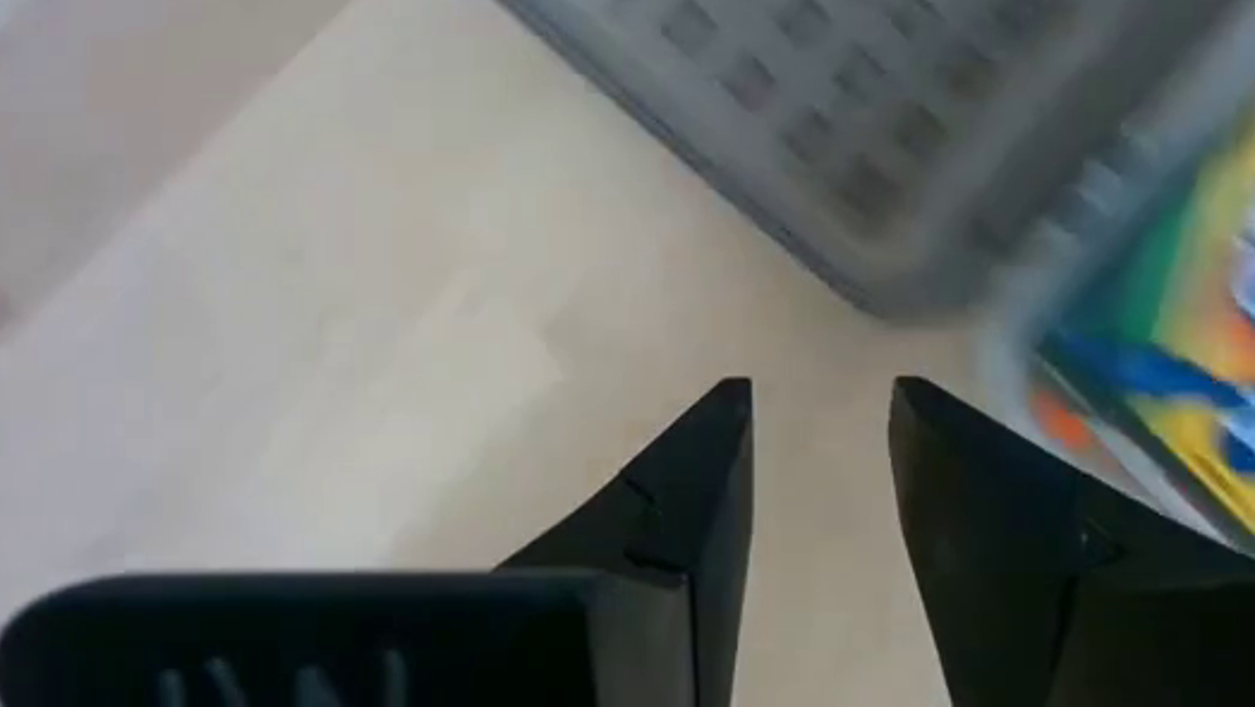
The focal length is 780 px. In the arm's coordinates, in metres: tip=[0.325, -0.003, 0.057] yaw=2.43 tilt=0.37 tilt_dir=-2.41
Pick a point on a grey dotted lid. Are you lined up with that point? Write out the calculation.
Grey dotted lid: pixel (884, 20)
Spot straight below the gripper: (778, 375)
Error right in the picture: about 0.023 m
Error up in the picture: about 0.078 m
Picture right, in the arm's axes = (cos(yaw), sin(yaw)) = (cos(2.43), sin(2.43)) = (-0.757, 0.653)
Picture up, in the arm's axes = (-sin(yaw), cos(yaw)) = (-0.653, -0.757)
Move = error right * picture right + error up * picture up = 0.023 * (-0.757, 0.653) + 0.078 * (-0.653, -0.757) = (-0.068, -0.044) m
Goal = tip + move = (0.325, -0.003) + (-0.068, -0.044) = (0.257, -0.047) m
Length of the move = sqrt((-0.068)^2 + (-0.044)^2) = 0.081 m
Lined up (within 0.02 m)? 0.081 >= 0.02, so no
